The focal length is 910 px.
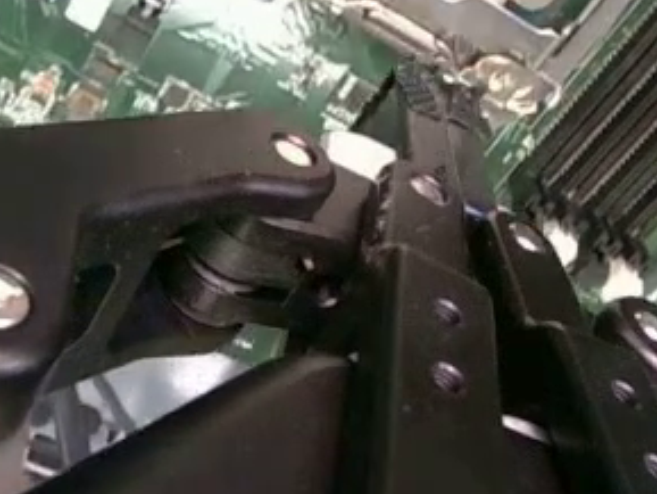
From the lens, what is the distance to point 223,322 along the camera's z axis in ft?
0.360

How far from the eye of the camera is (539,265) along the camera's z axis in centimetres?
12.1

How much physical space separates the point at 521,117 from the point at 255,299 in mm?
113

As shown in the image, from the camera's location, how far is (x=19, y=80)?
201mm

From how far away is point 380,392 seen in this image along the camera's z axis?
0.078m

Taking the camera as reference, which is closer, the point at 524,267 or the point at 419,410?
the point at 419,410

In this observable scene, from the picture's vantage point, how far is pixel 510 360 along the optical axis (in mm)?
107

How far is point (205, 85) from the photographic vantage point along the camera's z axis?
201mm

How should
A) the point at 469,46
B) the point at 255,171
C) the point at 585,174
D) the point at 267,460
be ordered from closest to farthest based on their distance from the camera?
the point at 267,460 < the point at 255,171 < the point at 469,46 < the point at 585,174

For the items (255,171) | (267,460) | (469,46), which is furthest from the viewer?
(469,46)

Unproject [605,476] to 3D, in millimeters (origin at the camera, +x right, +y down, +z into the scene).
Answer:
(25, 21, 82)

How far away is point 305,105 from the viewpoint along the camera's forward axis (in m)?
0.203

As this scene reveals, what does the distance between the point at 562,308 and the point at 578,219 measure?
0.332ft

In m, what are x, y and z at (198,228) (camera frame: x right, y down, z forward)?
(-0.015, -0.002, 0.107)

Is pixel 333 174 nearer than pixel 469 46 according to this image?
Yes

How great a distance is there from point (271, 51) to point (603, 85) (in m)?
0.074

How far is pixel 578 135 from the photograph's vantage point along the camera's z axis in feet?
0.668

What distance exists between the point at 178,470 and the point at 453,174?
0.255ft

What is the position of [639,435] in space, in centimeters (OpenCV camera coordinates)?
(3.0, 1.8, 8.8)

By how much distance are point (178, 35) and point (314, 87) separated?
32 mm

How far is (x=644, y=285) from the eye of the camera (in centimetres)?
22.7

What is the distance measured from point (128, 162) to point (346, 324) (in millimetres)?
29
